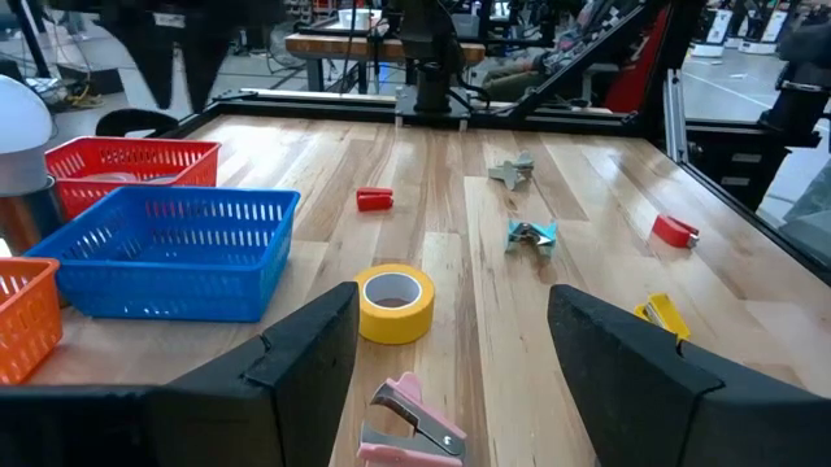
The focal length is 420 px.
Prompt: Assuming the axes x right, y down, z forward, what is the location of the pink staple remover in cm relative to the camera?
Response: 0.8, 11.1, 22.0

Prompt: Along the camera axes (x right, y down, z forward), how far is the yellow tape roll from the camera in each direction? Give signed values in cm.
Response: -1.7, 4.0, 32.1

